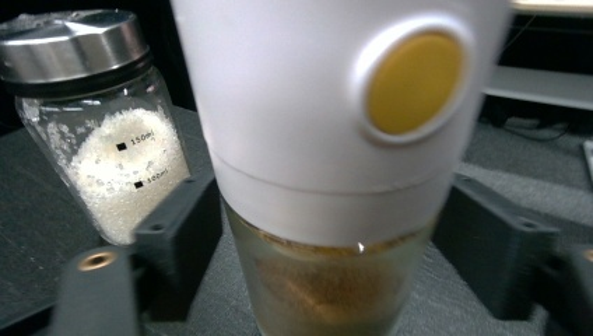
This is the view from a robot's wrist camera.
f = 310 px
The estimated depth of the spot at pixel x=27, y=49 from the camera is 20.4 cm.
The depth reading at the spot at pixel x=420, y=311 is 30.9 cm.
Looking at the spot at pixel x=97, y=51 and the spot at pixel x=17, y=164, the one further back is the spot at pixel x=17, y=164.
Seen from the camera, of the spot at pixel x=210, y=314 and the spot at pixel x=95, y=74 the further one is the spot at pixel x=210, y=314.
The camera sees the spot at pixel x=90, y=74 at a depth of 22.2 cm.
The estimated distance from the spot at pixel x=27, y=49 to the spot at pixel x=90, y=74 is 3.7 cm.
